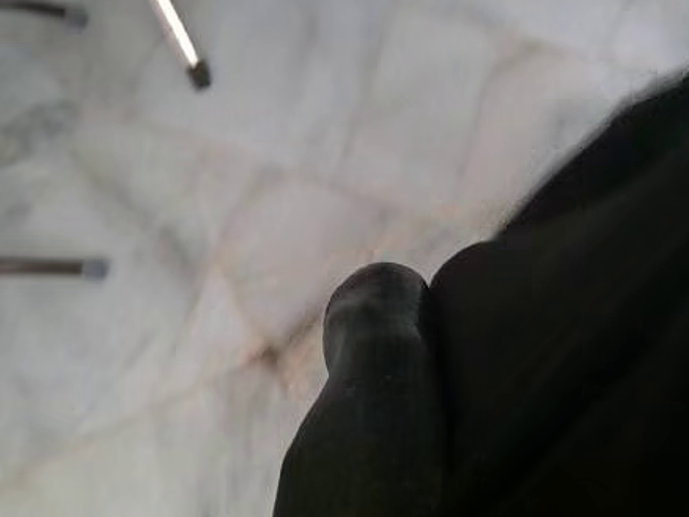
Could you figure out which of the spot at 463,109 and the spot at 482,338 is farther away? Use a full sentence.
Of the two, the spot at 463,109 and the spot at 482,338, the farther is the spot at 463,109.
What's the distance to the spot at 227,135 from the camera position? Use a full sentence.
Seen from the camera, the spot at 227,135 lies at a depth of 0.890 metres.
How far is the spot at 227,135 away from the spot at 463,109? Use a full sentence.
The spot at 227,135 and the spot at 463,109 are 0.326 metres apart.
